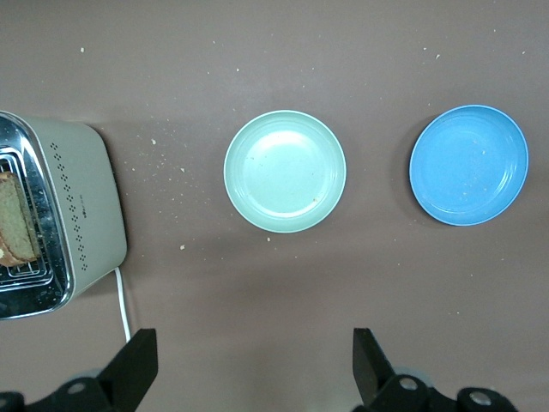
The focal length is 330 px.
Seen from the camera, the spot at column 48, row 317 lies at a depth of 596 mm.
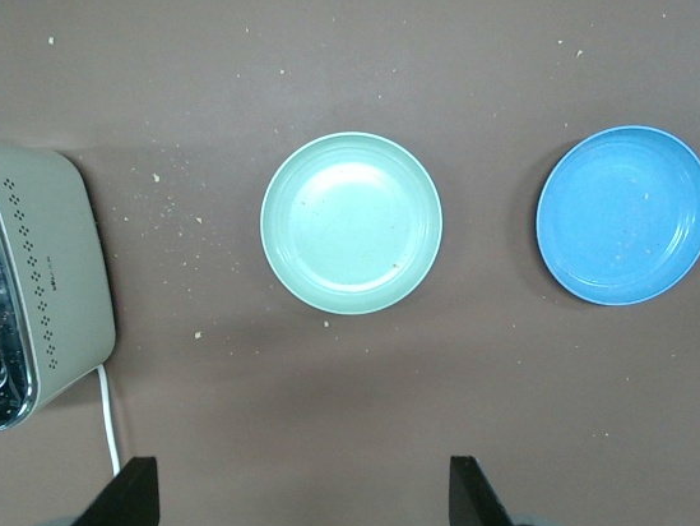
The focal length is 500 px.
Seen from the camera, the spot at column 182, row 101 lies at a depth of 538 mm.
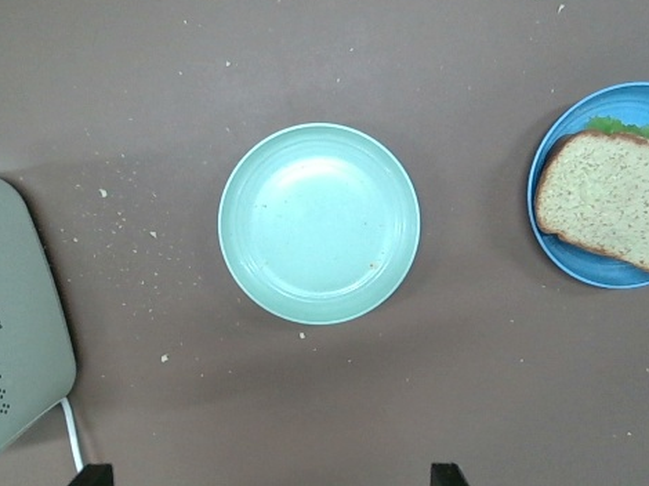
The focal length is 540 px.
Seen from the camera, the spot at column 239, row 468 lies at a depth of 582 mm.
